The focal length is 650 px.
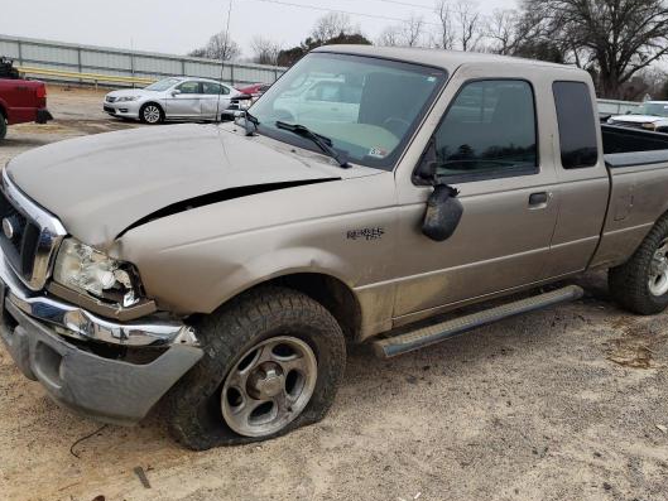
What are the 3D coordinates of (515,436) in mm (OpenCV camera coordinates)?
(969, 988, 3431)

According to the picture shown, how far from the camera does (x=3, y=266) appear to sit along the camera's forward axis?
3.06 meters

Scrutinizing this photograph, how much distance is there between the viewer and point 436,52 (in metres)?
3.95

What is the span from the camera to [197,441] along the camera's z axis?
302 cm

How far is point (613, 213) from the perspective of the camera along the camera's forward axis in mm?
4436

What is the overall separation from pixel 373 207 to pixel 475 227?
735mm

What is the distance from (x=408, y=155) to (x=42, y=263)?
69.3 inches

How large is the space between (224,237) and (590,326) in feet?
11.4

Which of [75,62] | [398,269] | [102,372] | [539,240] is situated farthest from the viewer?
[75,62]

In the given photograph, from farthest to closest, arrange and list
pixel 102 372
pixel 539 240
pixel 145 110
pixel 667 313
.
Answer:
pixel 145 110 → pixel 667 313 → pixel 539 240 → pixel 102 372

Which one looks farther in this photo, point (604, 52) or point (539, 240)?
point (604, 52)

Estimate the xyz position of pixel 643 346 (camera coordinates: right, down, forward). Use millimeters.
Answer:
(2299, 714, 4731)

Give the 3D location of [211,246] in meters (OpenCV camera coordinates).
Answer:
(-0.50, -0.02, 2.67)

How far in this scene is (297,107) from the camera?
12.8 feet

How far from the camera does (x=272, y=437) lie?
3213 millimetres

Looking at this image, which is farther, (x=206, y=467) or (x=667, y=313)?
(x=667, y=313)

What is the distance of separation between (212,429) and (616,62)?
59299 mm

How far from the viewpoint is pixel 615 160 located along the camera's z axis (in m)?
4.39

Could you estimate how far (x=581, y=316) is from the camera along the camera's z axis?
207 inches

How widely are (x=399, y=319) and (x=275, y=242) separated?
1.01 m

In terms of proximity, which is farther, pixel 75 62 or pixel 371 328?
pixel 75 62

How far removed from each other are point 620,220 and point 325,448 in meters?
2.75

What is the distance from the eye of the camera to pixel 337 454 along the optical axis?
3160mm
